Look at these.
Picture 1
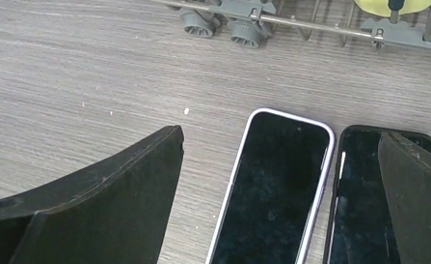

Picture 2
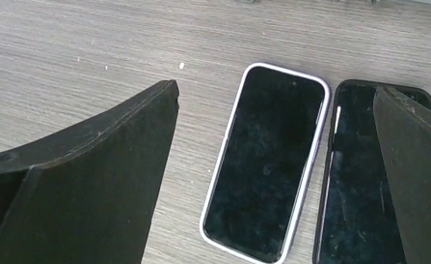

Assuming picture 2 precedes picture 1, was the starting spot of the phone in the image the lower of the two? no
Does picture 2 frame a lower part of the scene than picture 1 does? yes
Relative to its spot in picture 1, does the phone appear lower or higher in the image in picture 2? higher
